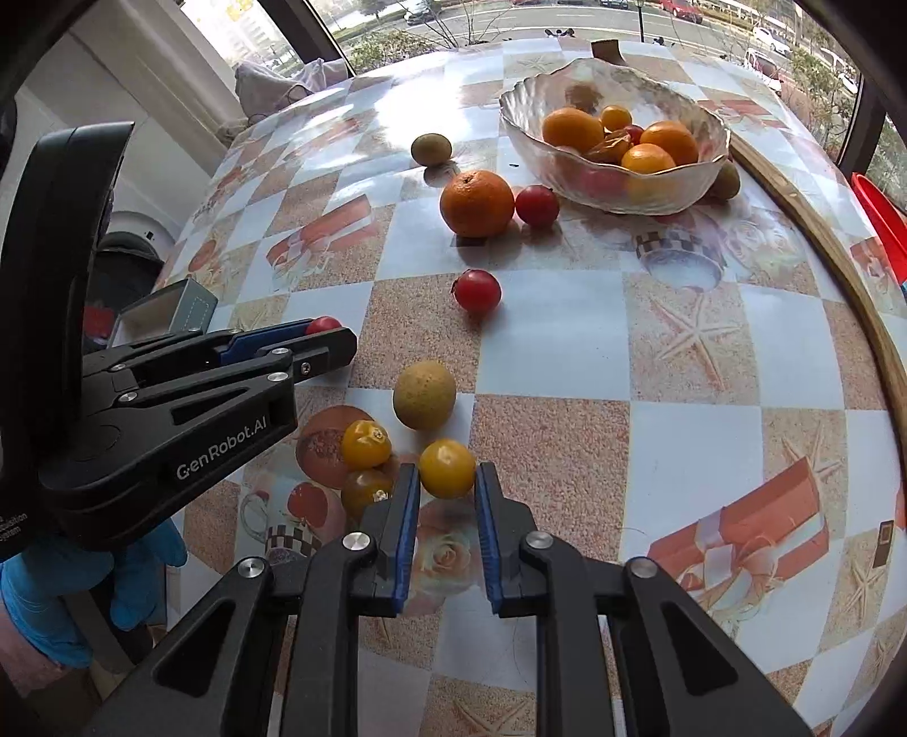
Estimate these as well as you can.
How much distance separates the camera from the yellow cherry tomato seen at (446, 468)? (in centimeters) 12.2
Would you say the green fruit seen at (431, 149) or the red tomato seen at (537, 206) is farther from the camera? green fruit
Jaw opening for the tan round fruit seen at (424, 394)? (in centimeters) 2.5
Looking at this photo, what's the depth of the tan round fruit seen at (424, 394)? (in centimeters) 13.2
